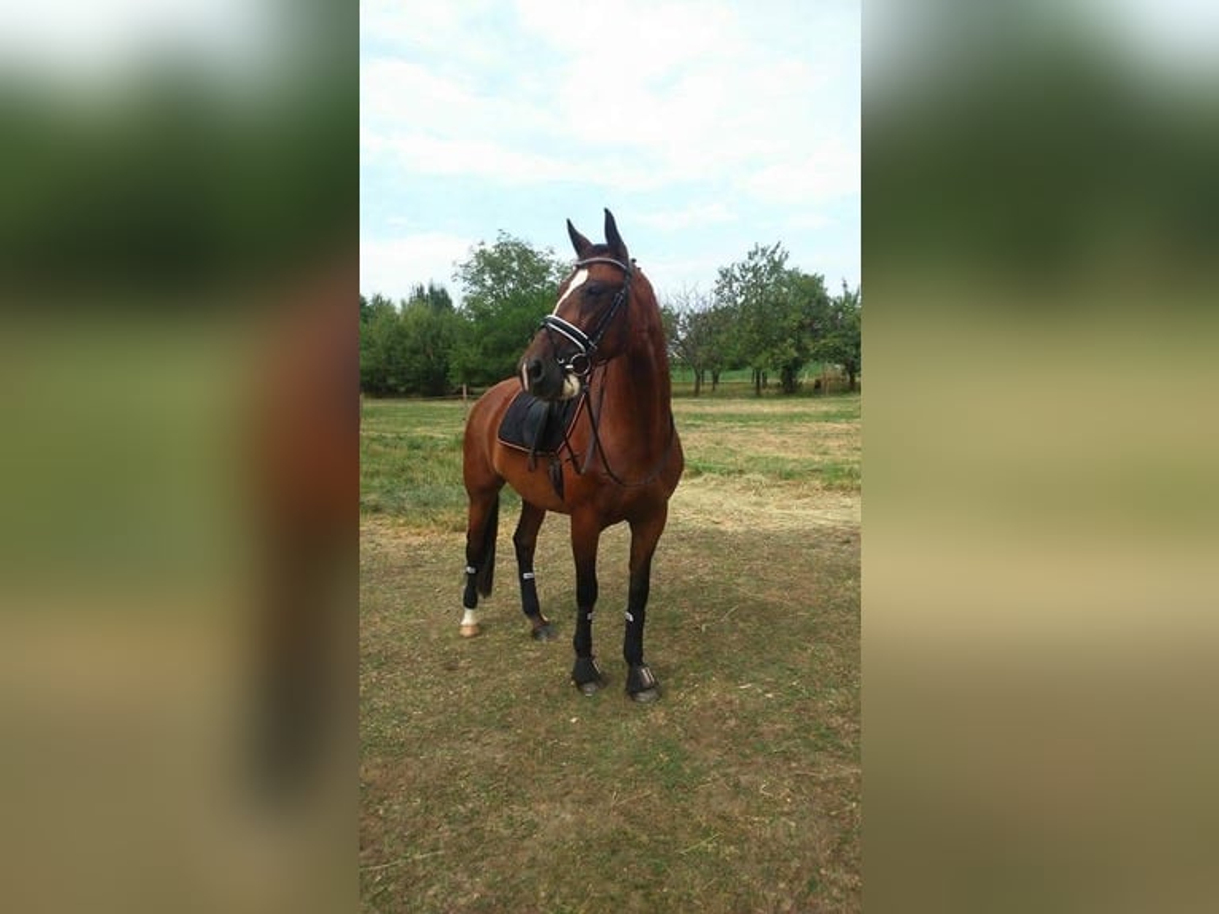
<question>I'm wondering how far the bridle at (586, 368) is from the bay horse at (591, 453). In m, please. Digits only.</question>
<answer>0.506</answer>
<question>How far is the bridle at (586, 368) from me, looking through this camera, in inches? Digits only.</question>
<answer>118.9</answer>
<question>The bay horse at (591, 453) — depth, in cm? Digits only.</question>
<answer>339.4</answer>
